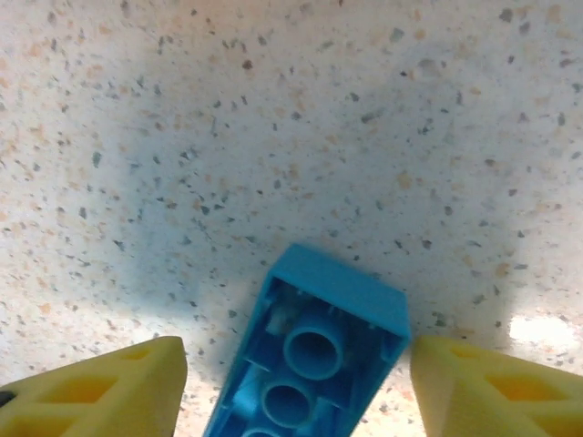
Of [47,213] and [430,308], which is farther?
[47,213]

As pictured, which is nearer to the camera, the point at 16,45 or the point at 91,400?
the point at 91,400

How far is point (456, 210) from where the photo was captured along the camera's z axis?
8.4 centimetres

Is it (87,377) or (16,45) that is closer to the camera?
(87,377)

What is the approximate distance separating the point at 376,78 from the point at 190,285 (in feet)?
0.252

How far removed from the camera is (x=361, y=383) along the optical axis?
0.269 feet

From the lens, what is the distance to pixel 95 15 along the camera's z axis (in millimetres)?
94

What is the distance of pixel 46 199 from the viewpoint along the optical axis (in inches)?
4.47

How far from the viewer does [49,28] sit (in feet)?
0.323

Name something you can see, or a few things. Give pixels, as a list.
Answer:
- light blue brick (333, 308)

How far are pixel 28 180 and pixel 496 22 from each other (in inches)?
5.37

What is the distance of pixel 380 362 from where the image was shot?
0.246ft

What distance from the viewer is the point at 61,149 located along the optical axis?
108 millimetres

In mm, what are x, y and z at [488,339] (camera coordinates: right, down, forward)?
(50, 30, 90)

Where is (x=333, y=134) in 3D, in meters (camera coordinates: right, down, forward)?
(0.010, -0.021, 0.087)

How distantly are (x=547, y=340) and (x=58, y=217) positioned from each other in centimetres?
14.4

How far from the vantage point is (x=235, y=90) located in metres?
0.090
